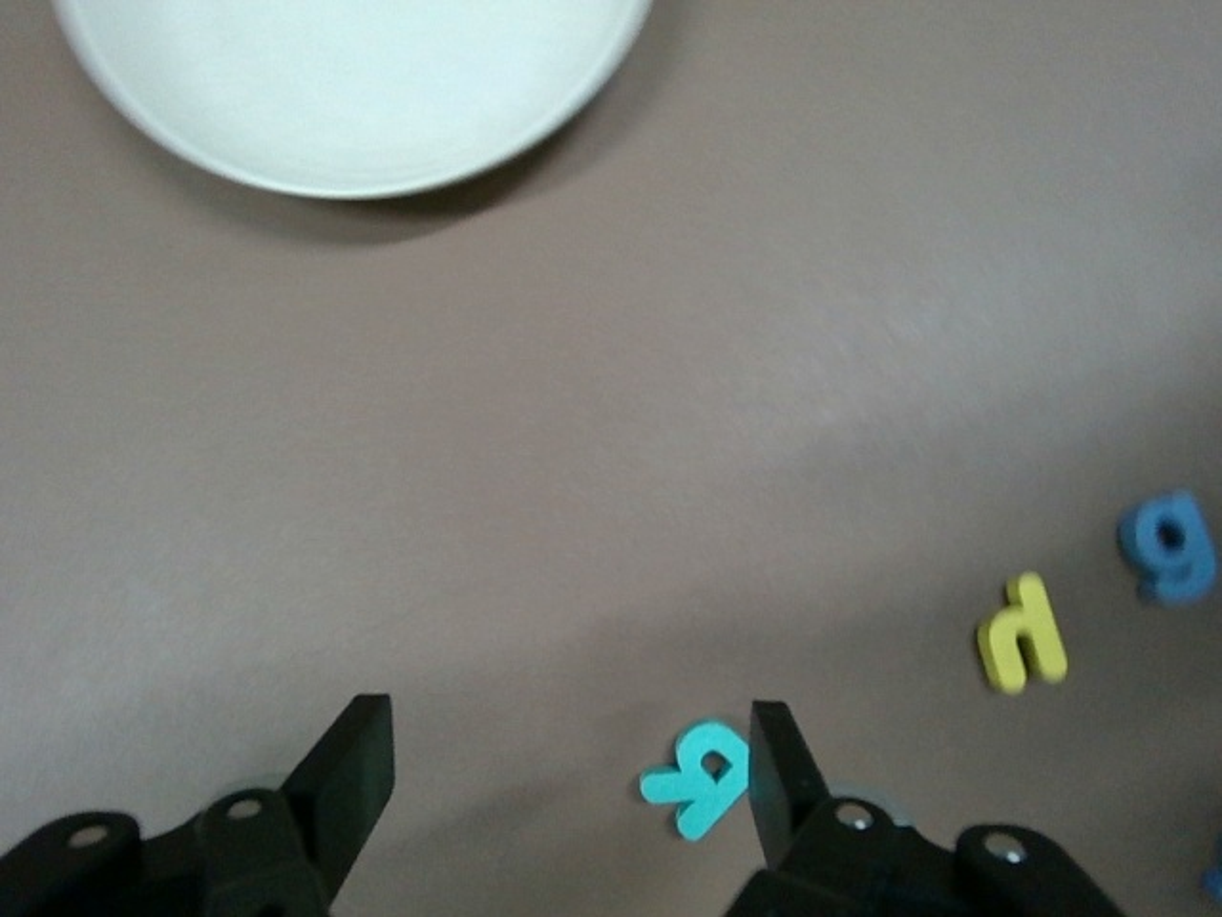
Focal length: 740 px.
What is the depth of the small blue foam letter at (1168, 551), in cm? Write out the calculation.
True span ≈ 3.5 cm
Edge pixels: (1151, 499), (1185, 602)
Span in pixels = √((1185 - 1151)² + (602 - 499)²) = 108 px
Depth = focal length · true span / span in pixels = 740 · 3.5 / 108 = 24.0 cm
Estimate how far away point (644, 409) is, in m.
0.253
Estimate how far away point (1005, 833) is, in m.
0.102
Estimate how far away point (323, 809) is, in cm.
12.1
